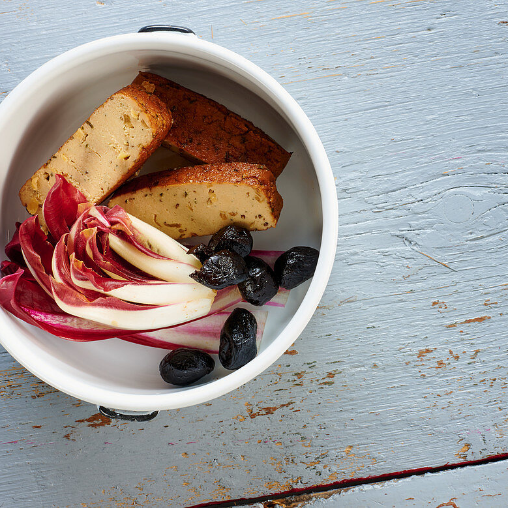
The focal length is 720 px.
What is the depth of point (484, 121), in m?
0.36
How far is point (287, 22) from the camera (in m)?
0.36
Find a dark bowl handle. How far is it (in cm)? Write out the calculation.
Location: (126, 417)
Opposite edges: (100, 412), (158, 414)
Size in the image = √((158 − 100)² + (414 − 412)²) = 58 px
Real size ≈ 2.8 cm
Distance from the camera = focal length × real size ÷ size in the image = 720 × 2.8 ÷ 58 = 34.8 cm
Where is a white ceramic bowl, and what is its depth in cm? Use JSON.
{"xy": [55, 123], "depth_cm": 33.0}
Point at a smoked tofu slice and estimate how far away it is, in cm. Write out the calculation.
Location: (203, 199)
Opposite edges: (109, 203), (280, 197)
Size in the image = √((280 − 109)² + (203 − 197)²) = 171 px
Real size ≈ 7.5 cm
Distance from the camera = focal length × real size ÷ size in the image = 720 × 7.5 ÷ 171 = 31.6 cm
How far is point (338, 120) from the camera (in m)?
0.36
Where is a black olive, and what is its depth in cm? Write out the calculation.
Location: (238, 339)
Opposite edges: (231, 370), (244, 308)
Size in the image = √((244 − 231)² + (370 − 308)²) = 63 px
Real size ≈ 2.7 cm
Distance from the camera = focal length × real size ÷ size in the image = 720 × 2.7 ÷ 63 = 30.9 cm
